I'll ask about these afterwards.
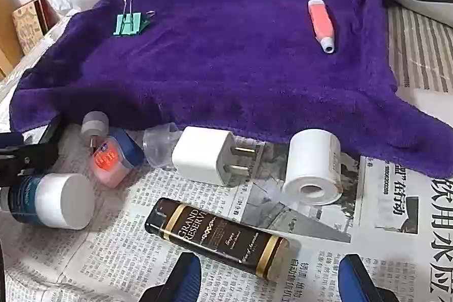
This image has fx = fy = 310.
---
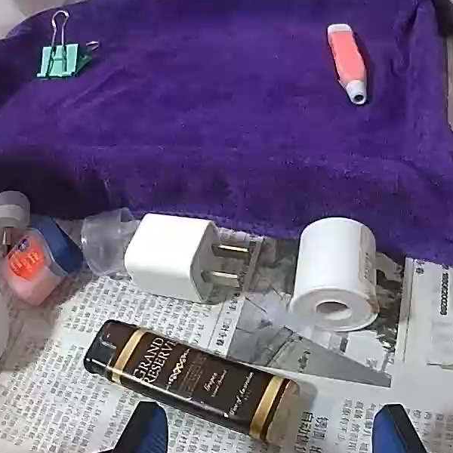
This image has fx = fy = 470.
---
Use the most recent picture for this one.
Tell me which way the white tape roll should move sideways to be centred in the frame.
left
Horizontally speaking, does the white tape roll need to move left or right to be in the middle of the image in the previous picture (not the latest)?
left
